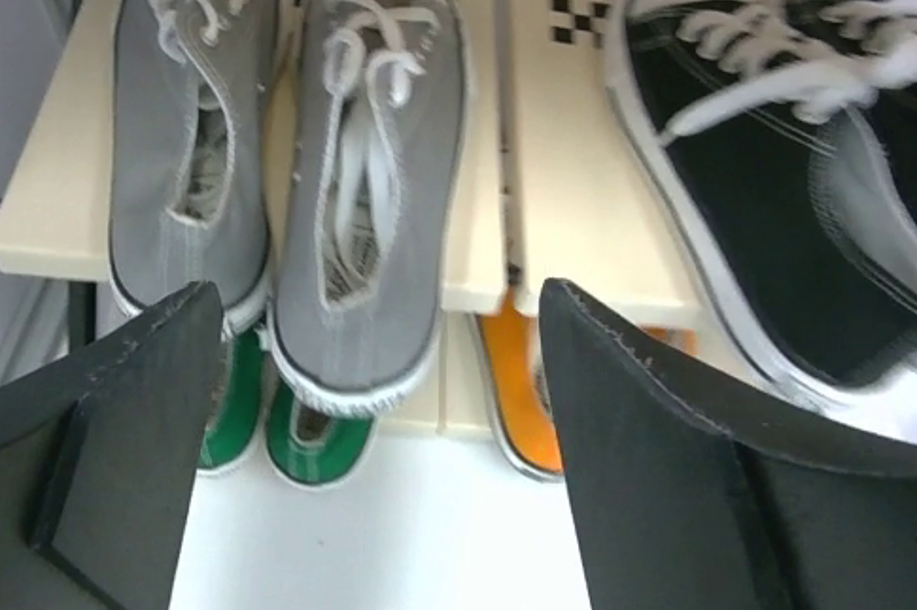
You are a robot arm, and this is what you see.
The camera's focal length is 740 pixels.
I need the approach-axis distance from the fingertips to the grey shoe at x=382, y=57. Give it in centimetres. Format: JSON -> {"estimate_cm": 14.9}
